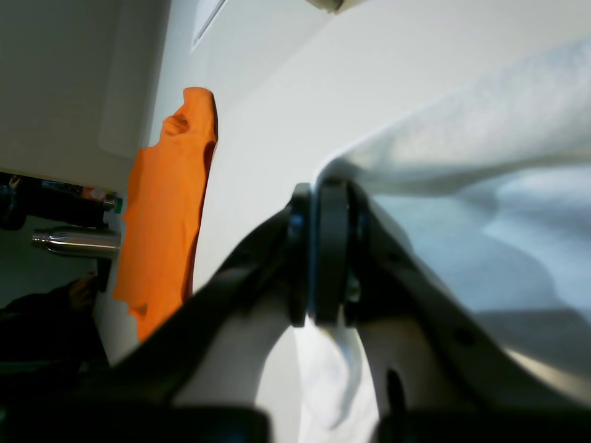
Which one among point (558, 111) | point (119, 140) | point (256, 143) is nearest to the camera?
point (558, 111)

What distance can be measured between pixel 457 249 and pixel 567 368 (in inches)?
2.14

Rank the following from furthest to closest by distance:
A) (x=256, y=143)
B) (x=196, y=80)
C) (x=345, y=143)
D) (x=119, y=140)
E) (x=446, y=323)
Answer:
(x=119, y=140) > (x=196, y=80) > (x=256, y=143) > (x=345, y=143) > (x=446, y=323)

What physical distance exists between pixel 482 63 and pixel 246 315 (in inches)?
5.77

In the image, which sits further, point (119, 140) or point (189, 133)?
point (119, 140)

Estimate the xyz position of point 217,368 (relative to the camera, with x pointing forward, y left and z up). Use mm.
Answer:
(64, 14, -27)

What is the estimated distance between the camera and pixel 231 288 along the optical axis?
0.075 meters

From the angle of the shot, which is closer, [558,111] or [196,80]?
[558,111]

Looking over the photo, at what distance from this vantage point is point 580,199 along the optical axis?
0.099 metres

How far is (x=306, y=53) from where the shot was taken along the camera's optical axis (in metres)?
0.274

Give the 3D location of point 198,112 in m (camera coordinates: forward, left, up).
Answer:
(0.464, 0.128, 0.146)

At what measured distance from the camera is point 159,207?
57.9 centimetres

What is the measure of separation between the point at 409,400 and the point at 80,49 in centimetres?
97.7

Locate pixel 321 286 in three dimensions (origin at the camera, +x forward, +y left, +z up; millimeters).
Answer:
(94, -8, -18)

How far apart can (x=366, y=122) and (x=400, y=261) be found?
14.1 cm

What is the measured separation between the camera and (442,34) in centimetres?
16.2

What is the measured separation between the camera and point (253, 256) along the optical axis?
8.6 cm

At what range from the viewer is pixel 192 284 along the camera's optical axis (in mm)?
413

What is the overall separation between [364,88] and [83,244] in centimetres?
94.3

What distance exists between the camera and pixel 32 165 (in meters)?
0.774

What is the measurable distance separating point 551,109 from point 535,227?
0.132ft

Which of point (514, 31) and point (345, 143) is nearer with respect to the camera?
point (514, 31)

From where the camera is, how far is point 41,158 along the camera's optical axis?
0.779 m
